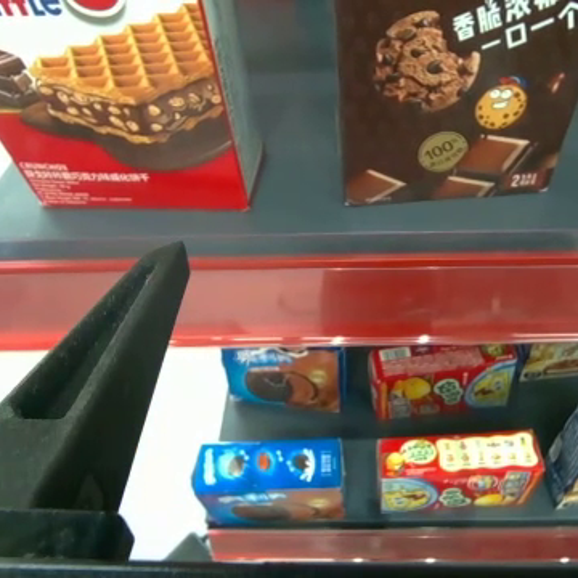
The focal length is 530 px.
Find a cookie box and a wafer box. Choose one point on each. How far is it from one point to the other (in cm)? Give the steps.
Cookie box: at (469, 89), depth: about 17.2 cm
Wafer box: at (111, 97), depth: about 18.2 cm
Offset in the image plane: about 12.2 cm
Depth offset = 18.2 - 17.2 = 1.0 cm
Total distance = sqrt(offset in the image plane^2 + depth offset^2) = sqrt(12.2^2 + 1.0^2) = 12.2 cm
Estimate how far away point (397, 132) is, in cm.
18.6
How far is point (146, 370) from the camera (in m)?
0.103
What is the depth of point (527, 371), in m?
0.545
